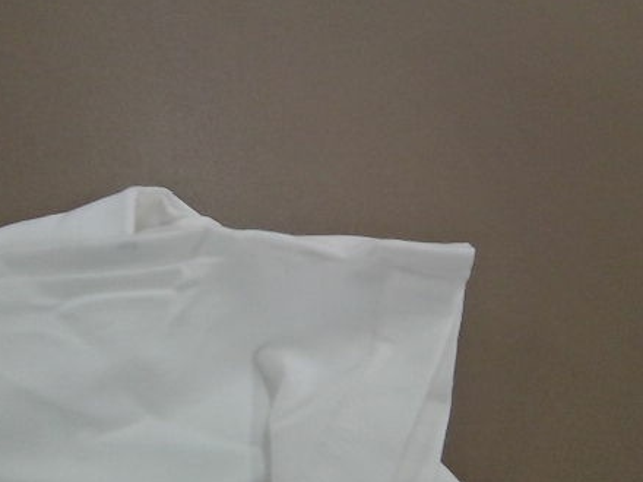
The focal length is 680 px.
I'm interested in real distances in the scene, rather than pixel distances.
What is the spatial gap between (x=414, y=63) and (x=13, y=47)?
0.172 meters

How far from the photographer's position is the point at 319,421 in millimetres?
207

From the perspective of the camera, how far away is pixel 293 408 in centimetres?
20.7

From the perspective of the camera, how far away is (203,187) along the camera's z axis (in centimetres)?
24.4

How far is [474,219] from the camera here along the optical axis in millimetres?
276

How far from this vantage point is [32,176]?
226 millimetres

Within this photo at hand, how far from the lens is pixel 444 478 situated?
20.7 centimetres

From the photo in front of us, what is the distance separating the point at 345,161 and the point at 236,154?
0.146ft

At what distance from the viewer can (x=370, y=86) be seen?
0.988ft

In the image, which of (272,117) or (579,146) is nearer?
(272,117)

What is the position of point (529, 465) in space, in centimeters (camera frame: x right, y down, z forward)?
(6.8, 7.4, 22.1)

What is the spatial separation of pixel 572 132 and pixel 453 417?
167 mm

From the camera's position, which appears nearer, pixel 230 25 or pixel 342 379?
pixel 342 379

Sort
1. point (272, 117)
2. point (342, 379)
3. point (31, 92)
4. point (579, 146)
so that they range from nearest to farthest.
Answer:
point (342, 379)
point (31, 92)
point (272, 117)
point (579, 146)

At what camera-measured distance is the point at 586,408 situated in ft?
0.789

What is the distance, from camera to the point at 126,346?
0.202m

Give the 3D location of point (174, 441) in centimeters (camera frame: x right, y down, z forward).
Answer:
(-4.2, 5.8, 19.0)

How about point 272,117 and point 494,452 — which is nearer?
point 494,452

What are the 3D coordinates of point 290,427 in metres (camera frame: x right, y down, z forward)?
(-0.010, 0.057, 0.203)

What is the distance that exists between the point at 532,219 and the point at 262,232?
0.387 ft

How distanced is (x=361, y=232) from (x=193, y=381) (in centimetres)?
8.8

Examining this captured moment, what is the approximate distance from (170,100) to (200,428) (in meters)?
0.131

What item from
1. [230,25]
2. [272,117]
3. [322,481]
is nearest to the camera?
[322,481]
